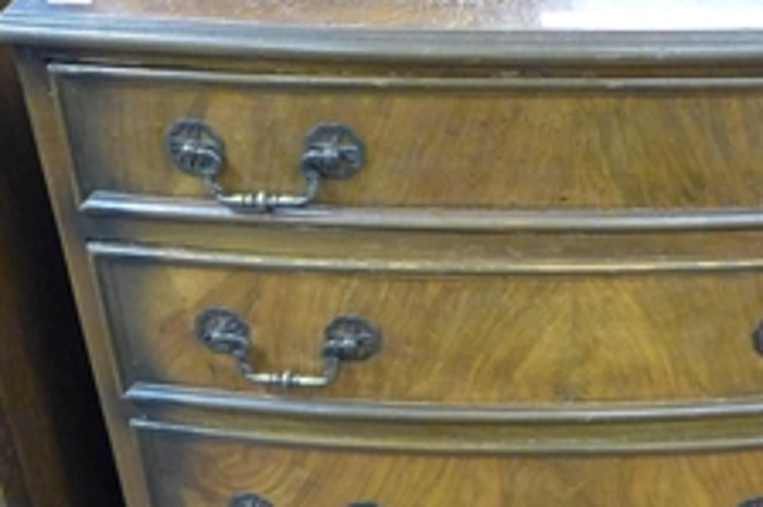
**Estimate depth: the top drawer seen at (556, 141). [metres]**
0.836 metres

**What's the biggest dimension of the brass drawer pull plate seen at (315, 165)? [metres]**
0.104 metres

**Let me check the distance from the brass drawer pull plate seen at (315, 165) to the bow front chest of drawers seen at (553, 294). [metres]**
0.157 metres

